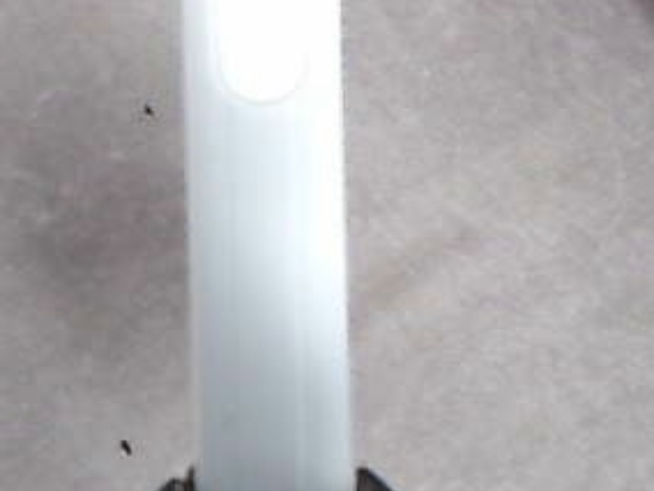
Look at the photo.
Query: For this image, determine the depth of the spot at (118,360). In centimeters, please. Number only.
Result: 34.7
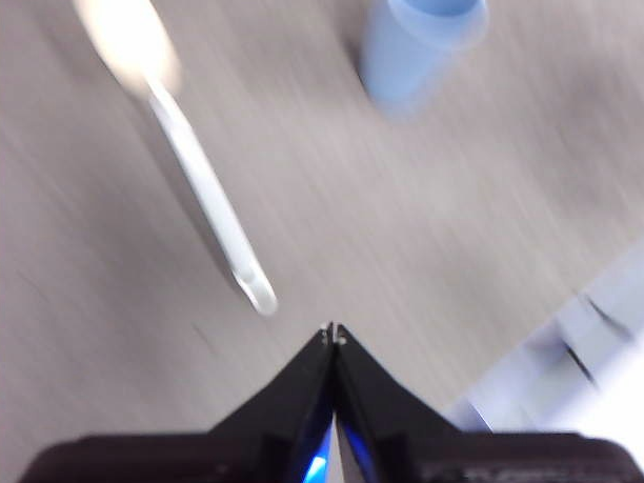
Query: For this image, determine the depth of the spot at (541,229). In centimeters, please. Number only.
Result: 44.0
